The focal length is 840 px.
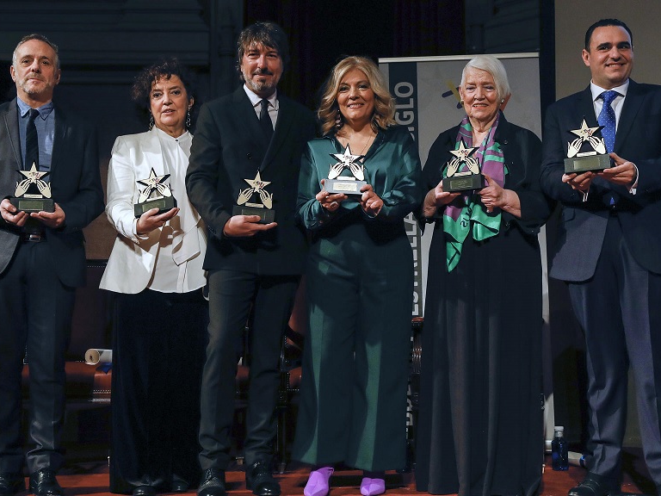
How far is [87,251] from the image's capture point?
5266 millimetres

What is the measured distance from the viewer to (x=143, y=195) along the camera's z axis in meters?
3.30

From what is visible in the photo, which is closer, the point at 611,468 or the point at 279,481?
the point at 611,468

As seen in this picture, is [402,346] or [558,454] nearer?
[402,346]

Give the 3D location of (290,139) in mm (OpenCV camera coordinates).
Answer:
(-164, -447, 3460)

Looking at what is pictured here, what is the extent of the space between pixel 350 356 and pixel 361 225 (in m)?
0.53

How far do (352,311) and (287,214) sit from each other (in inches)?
18.4

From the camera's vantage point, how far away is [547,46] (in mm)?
4955

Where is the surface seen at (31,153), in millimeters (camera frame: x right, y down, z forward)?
(-1226, -386, 3446)

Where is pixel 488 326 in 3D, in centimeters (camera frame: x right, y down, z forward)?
(60, 30, 323)

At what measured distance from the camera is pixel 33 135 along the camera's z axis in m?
3.48

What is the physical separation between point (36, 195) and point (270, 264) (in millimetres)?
947

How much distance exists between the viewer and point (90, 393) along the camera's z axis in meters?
4.19

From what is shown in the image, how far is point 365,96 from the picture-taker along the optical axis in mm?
3413

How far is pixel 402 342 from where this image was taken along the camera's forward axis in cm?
336

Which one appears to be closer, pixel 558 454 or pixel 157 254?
pixel 157 254

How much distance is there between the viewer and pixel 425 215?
134 inches

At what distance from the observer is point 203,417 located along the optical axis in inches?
130

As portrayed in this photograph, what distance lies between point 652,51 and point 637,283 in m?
1.92

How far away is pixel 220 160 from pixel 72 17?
8.76 feet

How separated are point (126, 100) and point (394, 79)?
5.94 feet
